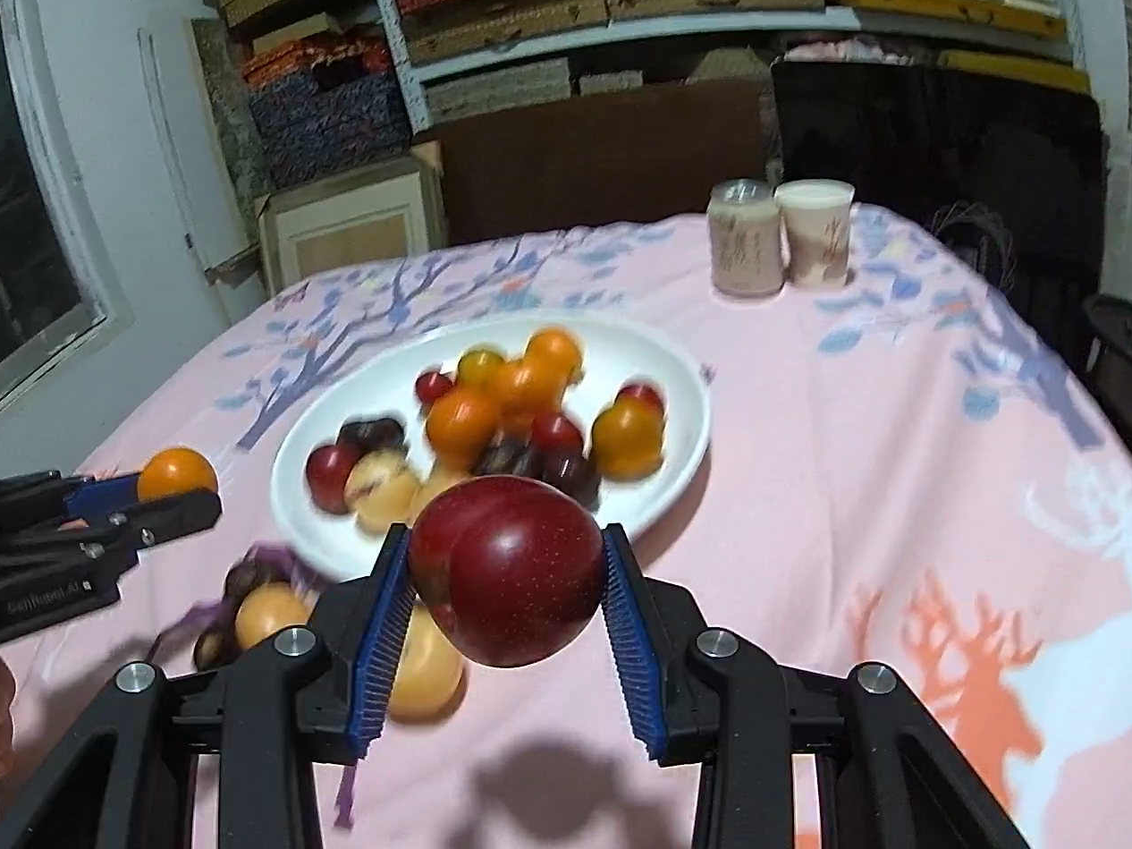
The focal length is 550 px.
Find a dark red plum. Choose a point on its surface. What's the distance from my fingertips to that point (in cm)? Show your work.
Where the fingertips would meet: at (514, 551), depth ~ 12.9 cm
Dark red plum: at (506, 569), depth ~ 9.7 cm
Ahead = object depth - fingertip depth = 9.7 - 12.9 = -3.2 cm
Right of the fingertips ~ -0.2 cm
Down from the fingertips ~ -0.6 cm
Total distance = sqrt(ahead**2 + right**2 + down**2) = sqrt((-3.2)**2 + (-0.2)**2 + (-0.6)**2) = 3.3 cm
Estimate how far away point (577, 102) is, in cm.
120.4
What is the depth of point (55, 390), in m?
1.03
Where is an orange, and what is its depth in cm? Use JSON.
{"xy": [175, 475], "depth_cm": 19.7}
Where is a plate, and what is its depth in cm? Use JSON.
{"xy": [685, 408], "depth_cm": 29.5}
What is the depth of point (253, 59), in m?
1.41
